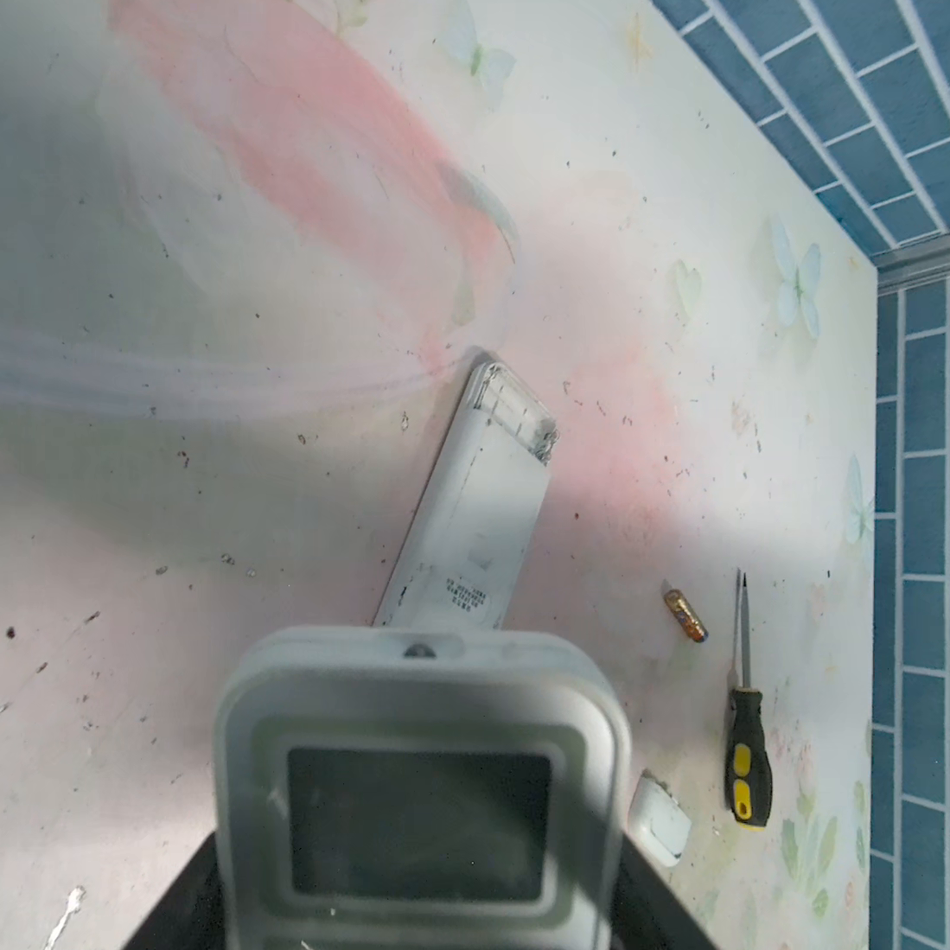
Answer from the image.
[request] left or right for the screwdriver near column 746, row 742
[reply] Right, as far as I can tell.
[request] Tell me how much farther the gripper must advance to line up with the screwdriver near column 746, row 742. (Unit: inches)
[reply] Roughly 8.8 inches ahead of the tips.
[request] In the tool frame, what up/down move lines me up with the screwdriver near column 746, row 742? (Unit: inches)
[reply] The up/down offset of the screwdriver near column 746, row 742 from the tool axis, in the tool frame, is 8.5 inches down.
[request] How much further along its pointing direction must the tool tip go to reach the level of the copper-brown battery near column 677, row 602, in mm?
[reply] 234 millimeters more.
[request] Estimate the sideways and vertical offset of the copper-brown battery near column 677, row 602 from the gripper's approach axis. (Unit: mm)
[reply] It's 169 millimeters to the right and 118 millimeters down.
